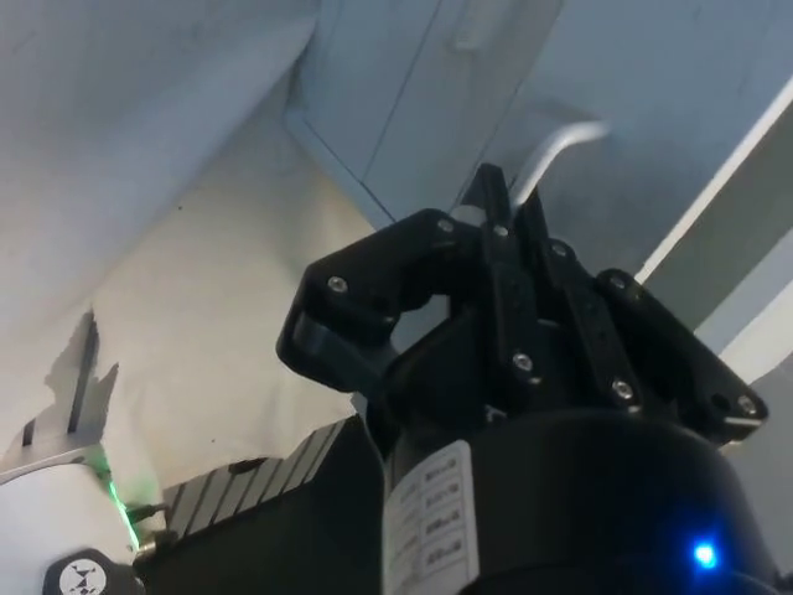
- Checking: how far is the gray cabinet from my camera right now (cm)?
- 47.5 cm
